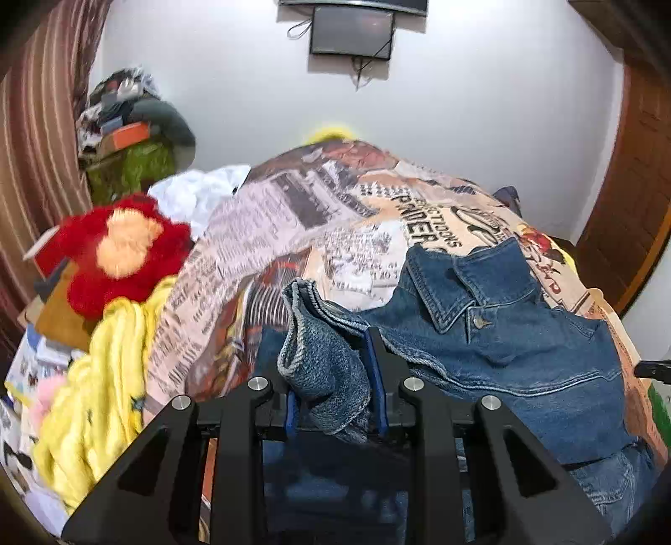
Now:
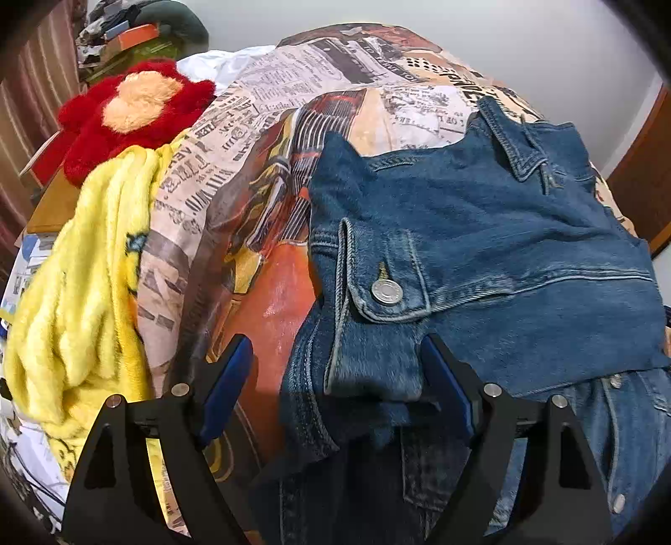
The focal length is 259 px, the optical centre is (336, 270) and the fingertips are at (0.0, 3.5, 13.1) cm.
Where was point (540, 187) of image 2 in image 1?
[464, 332]
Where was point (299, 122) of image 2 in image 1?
[250, 298]
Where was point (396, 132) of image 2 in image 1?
[333, 298]
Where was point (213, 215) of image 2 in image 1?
[189, 385]
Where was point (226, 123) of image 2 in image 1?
[196, 291]
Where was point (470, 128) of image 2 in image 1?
[398, 286]
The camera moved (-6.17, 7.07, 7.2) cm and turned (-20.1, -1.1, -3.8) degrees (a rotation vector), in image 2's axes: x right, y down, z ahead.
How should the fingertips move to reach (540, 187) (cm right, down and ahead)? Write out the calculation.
Same point in image 1: (464, 332)
Lens distortion: too large to triangulate
Depth by eye ~ 18.7 cm
Right of the camera ~ 20.2 cm
Down from the camera ~ -8.2 cm
Offset = (right, down, depth) - fingertips = (20.2, -8.2, 18.7) - (0.0, 3.5, 13.1) = (20.2, -11.7, 5.6) cm
Would closing now pinch that exact spot? no
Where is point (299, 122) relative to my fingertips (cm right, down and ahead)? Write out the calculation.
Same point in image 1: (250, 298)
Lens distortion: too large to triangulate
Depth by eye ~ 22.7 cm
Right of the camera ~ -3.7 cm
Down from the camera ~ -14.8 cm
Offset = (right, down, depth) - fingertips = (-3.7, -14.8, 22.7) - (0.0, 3.5, 13.1) = (-3.7, -18.3, 9.6) cm
Would closing now pinch that exact spot? no
